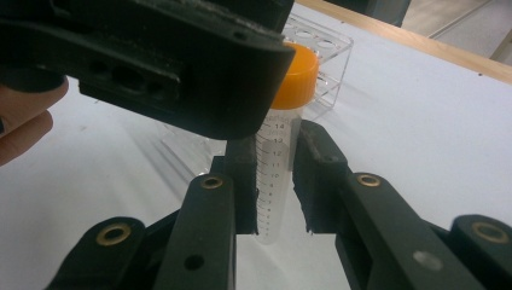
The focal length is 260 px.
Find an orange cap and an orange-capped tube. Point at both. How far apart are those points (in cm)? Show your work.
Orange cap: pixel (303, 86), depth ≈ 6.7 cm
Orange-capped tube: pixel (275, 135), depth ≈ 8.4 cm
Gap across the image ≈ 1.3 cm
Depth gap = 8.4 - 6.7 = 1.7 cm
Distance = √(gap across the image² + depth gap²) = √(1.3² + 1.7²) = 2.1 cm
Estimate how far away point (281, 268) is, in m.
0.164
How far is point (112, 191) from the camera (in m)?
0.200
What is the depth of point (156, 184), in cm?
20.5
